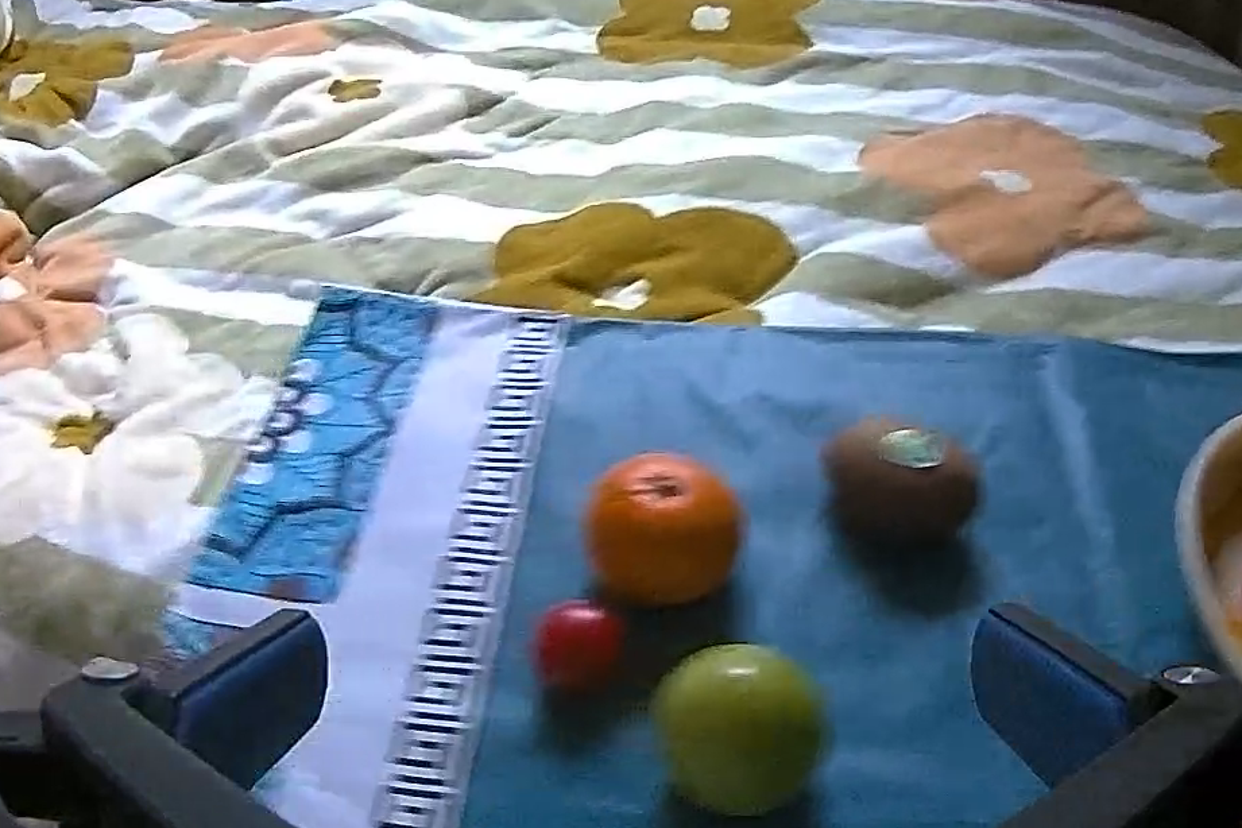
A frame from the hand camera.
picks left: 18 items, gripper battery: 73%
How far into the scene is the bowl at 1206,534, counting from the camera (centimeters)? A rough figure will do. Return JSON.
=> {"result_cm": 37}
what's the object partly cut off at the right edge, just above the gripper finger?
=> It looks like a bowl with a pale rim.
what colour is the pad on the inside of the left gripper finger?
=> The pad is dark blue.
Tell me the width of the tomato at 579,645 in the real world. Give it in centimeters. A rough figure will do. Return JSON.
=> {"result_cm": 3}
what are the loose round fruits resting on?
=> They're resting on a blue mat or cloth.
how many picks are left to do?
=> There are 18 items left to pick.
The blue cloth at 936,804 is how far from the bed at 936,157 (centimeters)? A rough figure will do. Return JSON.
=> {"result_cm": 79}
